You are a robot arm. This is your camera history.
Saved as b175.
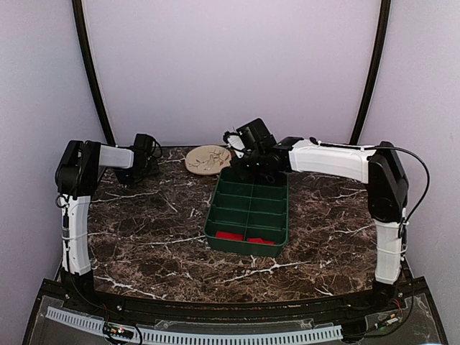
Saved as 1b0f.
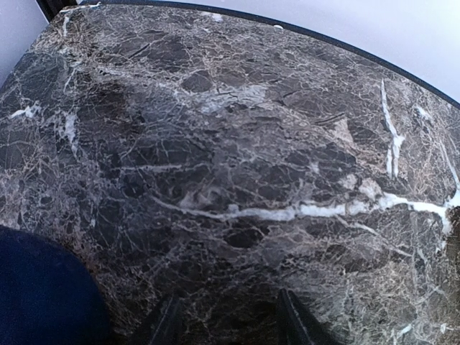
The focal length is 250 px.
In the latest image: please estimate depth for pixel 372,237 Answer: 4.2 inches.
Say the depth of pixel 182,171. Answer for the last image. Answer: 4.5 inches.
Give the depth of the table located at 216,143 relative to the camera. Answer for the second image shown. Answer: 4.7 inches.
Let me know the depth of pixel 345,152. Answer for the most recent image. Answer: 4.8 inches.
